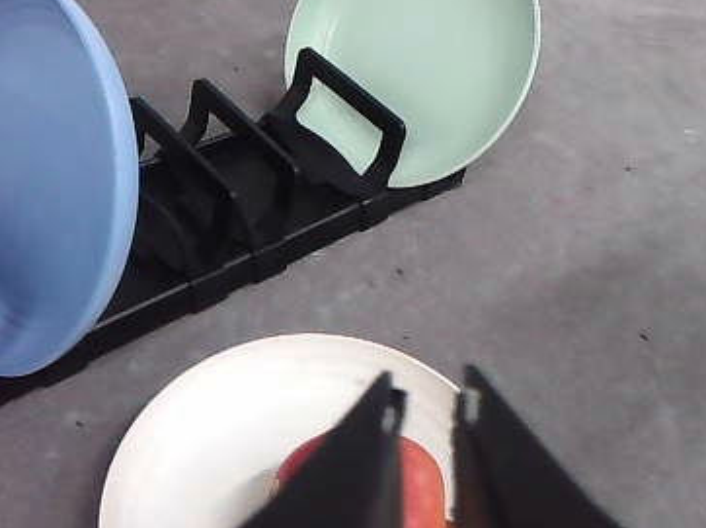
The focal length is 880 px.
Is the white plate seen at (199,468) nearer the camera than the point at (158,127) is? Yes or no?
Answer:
Yes.
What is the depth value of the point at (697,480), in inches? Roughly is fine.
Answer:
Looks like 20 in.
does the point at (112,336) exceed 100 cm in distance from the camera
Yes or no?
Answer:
No.
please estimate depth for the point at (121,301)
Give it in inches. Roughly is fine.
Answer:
The depth is 20 in.
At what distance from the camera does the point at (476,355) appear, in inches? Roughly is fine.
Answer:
The depth is 22 in.
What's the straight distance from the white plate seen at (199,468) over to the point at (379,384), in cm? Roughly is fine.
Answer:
They're about 35 cm apart.
